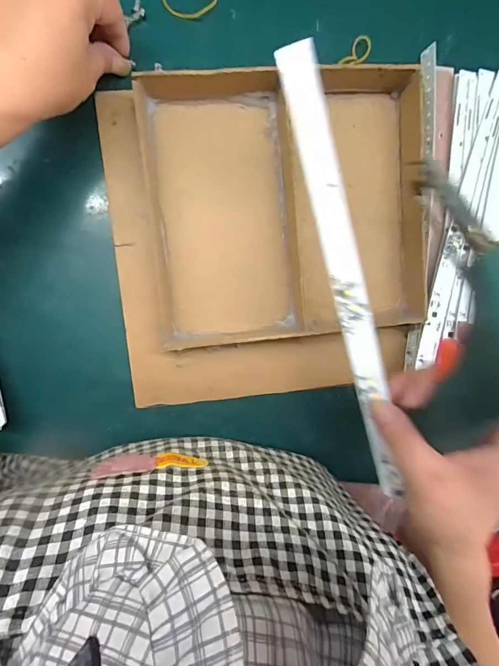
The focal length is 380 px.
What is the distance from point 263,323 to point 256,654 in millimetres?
226

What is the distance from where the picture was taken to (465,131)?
33.2cm

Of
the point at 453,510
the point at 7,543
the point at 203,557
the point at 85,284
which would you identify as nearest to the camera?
the point at 203,557

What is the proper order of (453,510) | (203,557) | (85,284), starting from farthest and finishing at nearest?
(85,284) > (453,510) > (203,557)

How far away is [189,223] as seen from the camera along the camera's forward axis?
321mm

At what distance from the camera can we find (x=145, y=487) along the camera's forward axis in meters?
0.220

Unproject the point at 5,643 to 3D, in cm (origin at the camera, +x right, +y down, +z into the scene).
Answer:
(-9.2, 11.7, 14.3)

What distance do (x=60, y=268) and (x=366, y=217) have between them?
0.878 ft

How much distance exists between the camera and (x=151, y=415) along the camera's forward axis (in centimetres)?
32.9

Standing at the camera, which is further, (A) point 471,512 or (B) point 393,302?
(B) point 393,302

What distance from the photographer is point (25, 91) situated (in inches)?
8.67

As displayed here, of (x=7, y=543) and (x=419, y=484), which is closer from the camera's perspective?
(x=7, y=543)

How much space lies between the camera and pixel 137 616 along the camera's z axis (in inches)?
4.85

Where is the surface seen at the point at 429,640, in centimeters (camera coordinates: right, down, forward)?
(9.5, 16.2, 19.9)

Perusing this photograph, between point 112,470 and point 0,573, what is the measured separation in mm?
76

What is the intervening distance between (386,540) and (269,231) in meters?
0.250

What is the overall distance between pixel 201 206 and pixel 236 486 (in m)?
0.223

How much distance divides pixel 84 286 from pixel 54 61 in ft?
0.503

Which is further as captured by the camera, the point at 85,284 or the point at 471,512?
the point at 85,284

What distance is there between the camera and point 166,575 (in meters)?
0.134

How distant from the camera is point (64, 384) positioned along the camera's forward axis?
31.7 cm

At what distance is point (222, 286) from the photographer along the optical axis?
33.0cm

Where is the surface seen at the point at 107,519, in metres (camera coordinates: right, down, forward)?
(-0.073, 0.096, 0.194)
